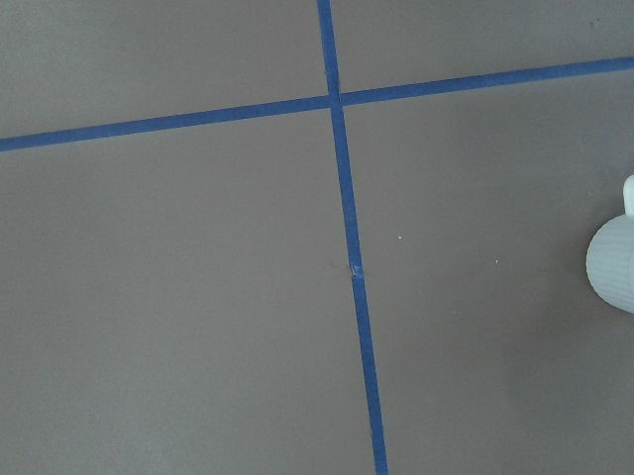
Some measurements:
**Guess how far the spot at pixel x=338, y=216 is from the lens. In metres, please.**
0.367

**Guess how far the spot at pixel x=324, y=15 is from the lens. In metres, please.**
0.360

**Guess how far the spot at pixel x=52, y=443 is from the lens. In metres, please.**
0.376

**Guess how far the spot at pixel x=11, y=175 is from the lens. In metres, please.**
0.366

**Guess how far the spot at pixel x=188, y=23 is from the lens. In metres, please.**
0.360

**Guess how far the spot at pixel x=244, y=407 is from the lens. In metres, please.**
0.373

